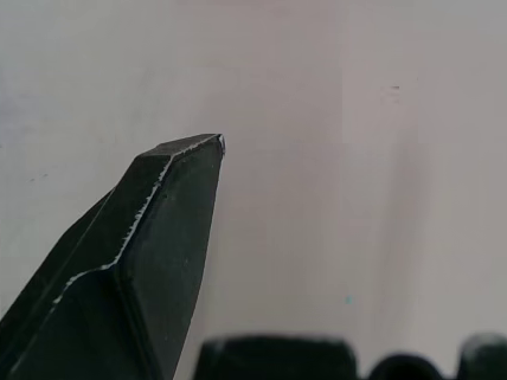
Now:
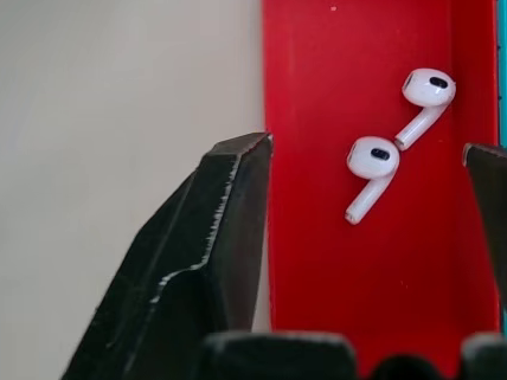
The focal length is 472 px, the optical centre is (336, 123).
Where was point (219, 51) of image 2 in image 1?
out of view
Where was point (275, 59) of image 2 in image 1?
out of view
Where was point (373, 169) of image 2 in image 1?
out of view
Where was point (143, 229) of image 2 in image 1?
on the gripper
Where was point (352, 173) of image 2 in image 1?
out of view
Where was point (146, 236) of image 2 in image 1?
on the gripper
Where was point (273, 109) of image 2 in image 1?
out of view
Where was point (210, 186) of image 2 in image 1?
on the gripper
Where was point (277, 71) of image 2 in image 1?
out of view
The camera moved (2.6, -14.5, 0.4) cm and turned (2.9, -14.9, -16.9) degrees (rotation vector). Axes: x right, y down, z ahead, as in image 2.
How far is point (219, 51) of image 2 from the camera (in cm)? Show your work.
Match in image 1: out of view, so can't triangulate
Depth by eye ≈ 16.9 cm
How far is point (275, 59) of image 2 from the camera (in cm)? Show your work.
Match in image 1: out of view, so can't triangulate
Depth by eye ≈ 17.2 cm
